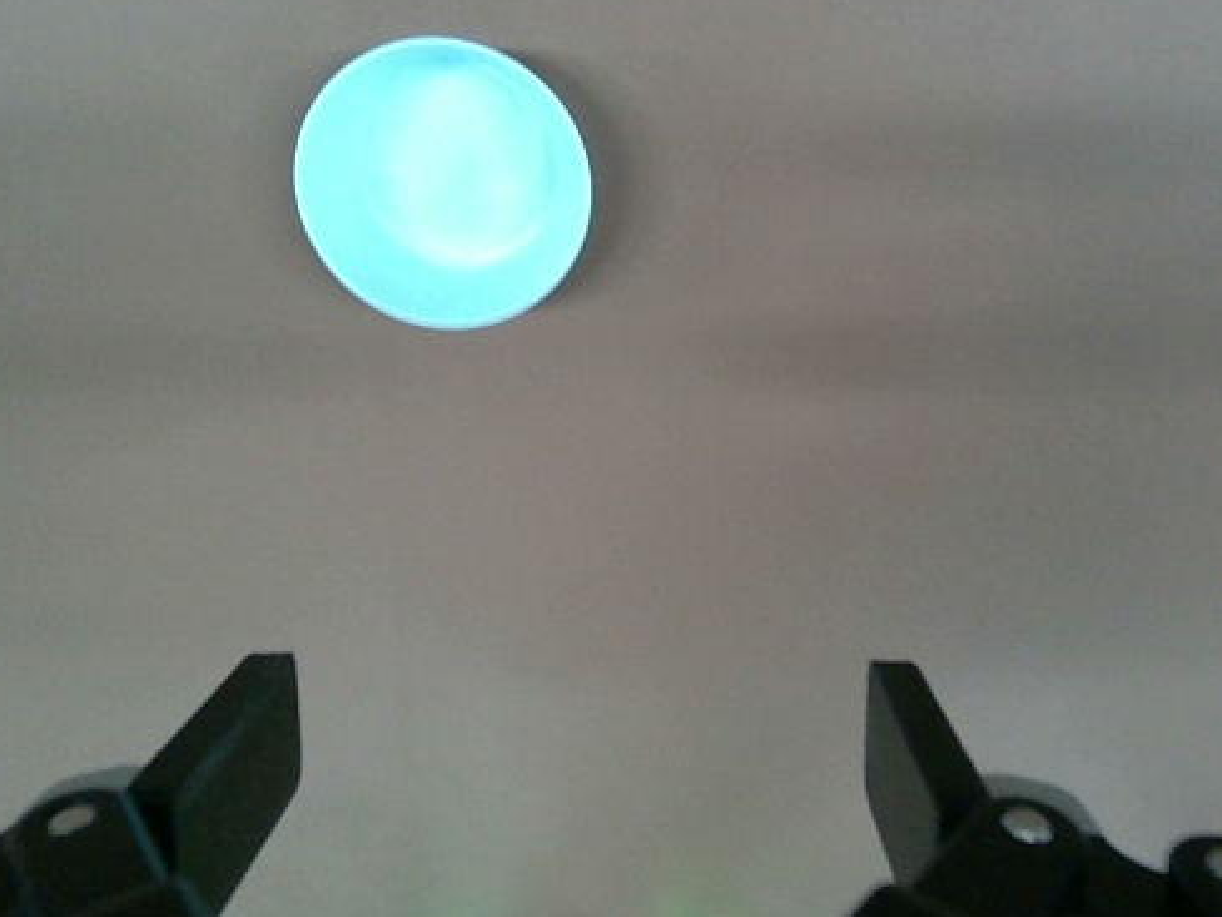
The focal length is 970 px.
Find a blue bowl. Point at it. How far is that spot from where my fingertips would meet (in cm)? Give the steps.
Where the fingertips would meet: pixel (591, 682), depth ≈ 16.4 cm
Blue bowl: pixel (439, 169), depth ≈ 43.0 cm
Forward = object depth - fingertip depth = 43.0 - 16.4 = 26.6 cm
Right of the fingertips ≈ -8.5 cm
Down from the fingertips ≈ -13.1 cm
Distance = √(forward² + right² + down²) = √(26.6² + (-8.5)² + (-13.1)²) = 30.8 cm
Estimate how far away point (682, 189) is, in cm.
44.1
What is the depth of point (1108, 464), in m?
0.499
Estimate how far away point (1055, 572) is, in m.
0.522
